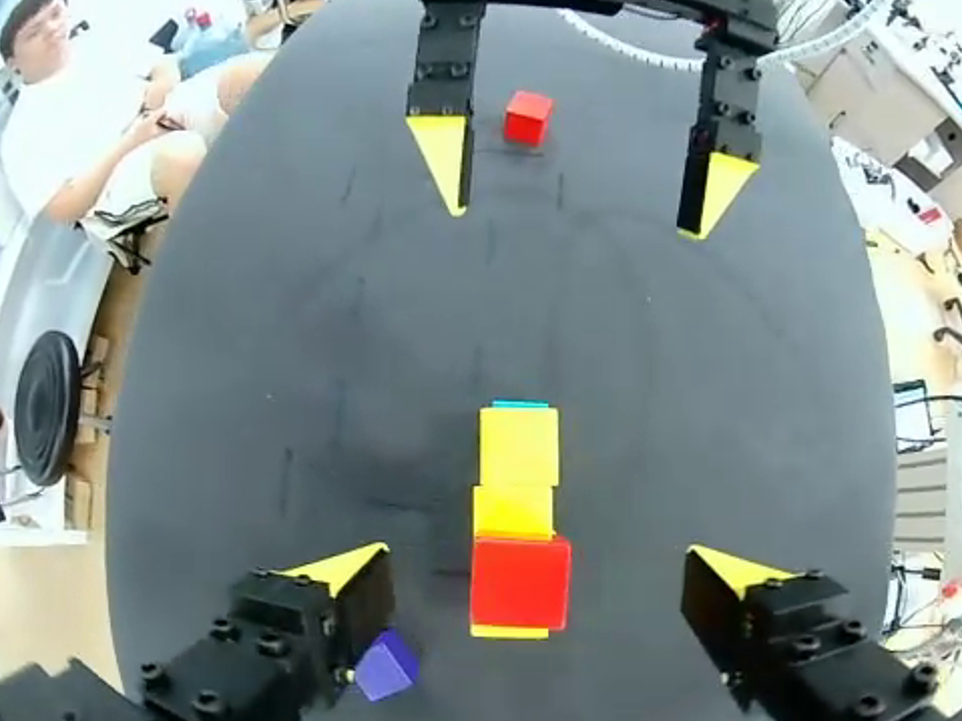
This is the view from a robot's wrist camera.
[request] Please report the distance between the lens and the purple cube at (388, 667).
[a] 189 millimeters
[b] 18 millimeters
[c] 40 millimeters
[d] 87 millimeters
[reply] [a]
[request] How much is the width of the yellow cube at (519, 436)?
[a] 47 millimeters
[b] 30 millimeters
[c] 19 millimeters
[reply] [b]
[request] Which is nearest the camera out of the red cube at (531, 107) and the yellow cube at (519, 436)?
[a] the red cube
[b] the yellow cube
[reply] [b]
